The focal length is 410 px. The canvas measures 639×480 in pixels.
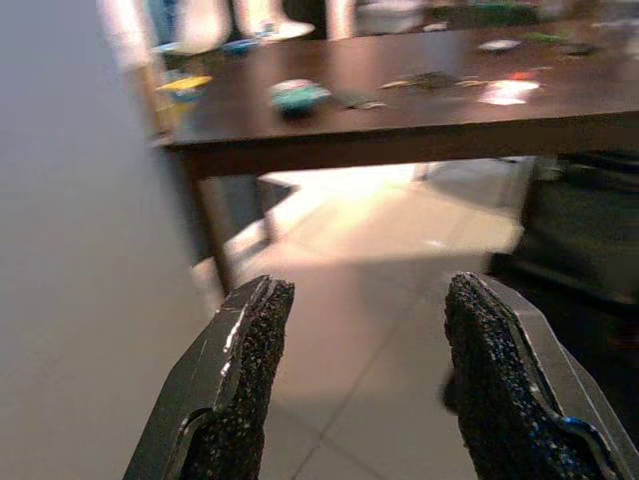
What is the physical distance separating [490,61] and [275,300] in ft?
3.183

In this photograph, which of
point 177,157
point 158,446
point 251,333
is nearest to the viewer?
point 158,446

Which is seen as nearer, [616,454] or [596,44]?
[616,454]

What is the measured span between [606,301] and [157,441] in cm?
110.1

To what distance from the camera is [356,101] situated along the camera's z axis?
2.422ft

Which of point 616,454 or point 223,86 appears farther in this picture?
point 223,86

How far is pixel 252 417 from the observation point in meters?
0.072

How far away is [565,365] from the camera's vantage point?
71 mm

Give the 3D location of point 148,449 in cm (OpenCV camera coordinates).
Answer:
(-2.6, 3.1, 6.0)

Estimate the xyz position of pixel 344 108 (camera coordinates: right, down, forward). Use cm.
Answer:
(3.8, -23.0, 71.3)

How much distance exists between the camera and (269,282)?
4.10 inches

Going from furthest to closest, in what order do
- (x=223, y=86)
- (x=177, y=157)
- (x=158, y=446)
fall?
(x=223, y=86) → (x=177, y=157) → (x=158, y=446)

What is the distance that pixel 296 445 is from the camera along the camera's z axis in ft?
2.786

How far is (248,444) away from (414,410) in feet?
2.942

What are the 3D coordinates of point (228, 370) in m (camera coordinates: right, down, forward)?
(-0.017, 0.023, 0.072)

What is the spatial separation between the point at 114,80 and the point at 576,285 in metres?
1.033

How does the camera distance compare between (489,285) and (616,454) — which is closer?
(616,454)

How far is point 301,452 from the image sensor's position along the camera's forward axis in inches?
33.06

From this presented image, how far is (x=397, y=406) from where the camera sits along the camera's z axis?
2.903 feet

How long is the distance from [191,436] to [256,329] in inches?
1.06

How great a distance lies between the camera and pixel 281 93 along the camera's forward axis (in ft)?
2.484

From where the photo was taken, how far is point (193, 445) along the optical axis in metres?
0.062

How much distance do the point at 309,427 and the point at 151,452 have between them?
2.924 ft
